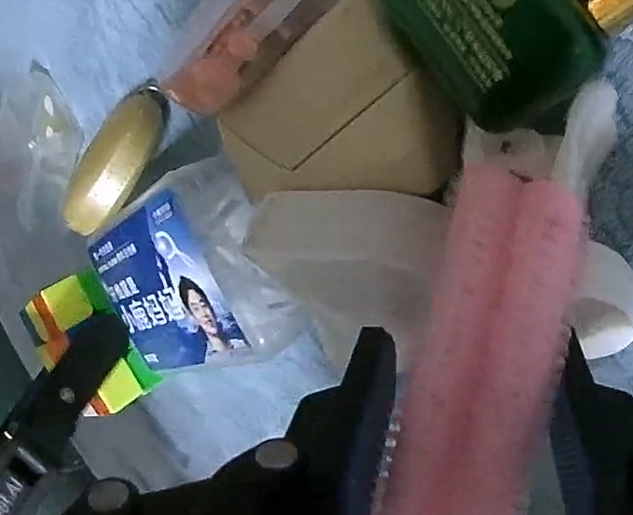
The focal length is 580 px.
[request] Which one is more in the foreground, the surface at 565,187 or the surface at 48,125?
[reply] The surface at 565,187
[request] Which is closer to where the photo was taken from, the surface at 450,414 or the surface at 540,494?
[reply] The surface at 450,414
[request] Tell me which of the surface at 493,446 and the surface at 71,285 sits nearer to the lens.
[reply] The surface at 493,446
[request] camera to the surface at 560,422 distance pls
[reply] 88 mm
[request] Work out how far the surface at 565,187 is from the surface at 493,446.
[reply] 45 mm
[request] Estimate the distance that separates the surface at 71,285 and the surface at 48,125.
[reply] 91 mm
